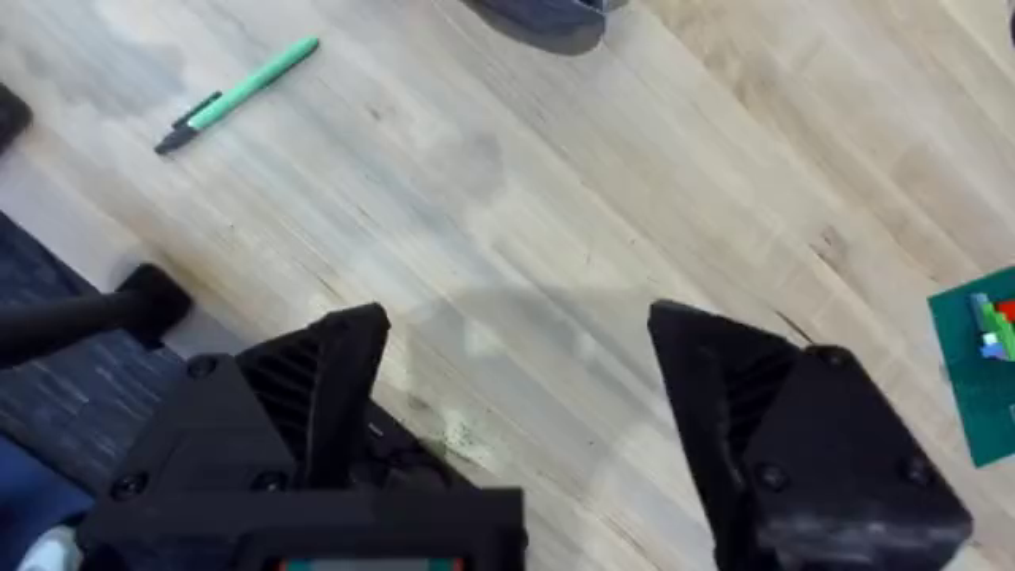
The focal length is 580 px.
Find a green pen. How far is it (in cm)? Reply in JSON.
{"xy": [219, 103], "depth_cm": 43.0}
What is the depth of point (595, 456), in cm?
48.0
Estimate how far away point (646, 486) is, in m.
0.486
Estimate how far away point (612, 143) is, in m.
0.467
